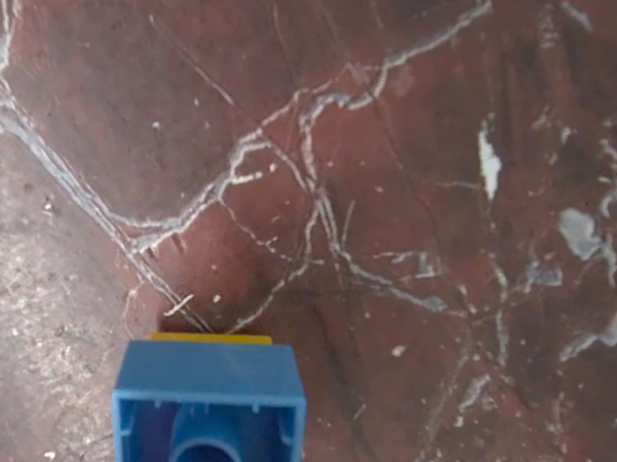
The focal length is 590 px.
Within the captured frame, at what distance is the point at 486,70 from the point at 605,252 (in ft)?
0.168

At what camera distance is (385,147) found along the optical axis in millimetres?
152

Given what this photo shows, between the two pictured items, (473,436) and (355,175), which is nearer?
(355,175)

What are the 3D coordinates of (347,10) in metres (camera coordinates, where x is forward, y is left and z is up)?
(0.143, -0.006, 0.044)

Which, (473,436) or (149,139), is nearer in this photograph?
(149,139)

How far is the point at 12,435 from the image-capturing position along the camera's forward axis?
0.513 ft

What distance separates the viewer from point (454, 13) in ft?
0.481

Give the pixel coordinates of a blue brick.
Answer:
[207, 422]

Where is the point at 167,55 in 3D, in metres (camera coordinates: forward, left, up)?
(0.139, 0.033, 0.038)

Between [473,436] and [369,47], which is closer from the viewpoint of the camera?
[369,47]

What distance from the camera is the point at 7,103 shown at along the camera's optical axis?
5.32 inches

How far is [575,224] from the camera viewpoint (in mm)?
163

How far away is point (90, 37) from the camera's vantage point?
135 mm

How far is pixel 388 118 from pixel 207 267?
0.175 feet

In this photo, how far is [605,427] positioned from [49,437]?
152 mm

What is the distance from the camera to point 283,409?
0.102 m

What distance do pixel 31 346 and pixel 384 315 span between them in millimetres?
95

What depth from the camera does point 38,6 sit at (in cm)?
13.1
